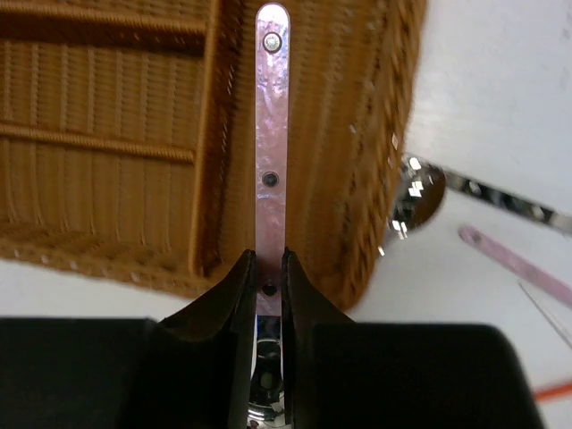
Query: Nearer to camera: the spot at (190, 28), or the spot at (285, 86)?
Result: The spot at (285, 86).
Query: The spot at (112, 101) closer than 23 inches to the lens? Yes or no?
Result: Yes.
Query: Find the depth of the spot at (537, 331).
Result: 10.8 inches.
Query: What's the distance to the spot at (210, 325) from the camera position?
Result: 2.8 inches.
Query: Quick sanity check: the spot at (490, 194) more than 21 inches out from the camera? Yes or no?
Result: No.
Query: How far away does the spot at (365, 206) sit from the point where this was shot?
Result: 8.9 inches.
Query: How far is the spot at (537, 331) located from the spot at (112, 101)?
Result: 15.7 inches.
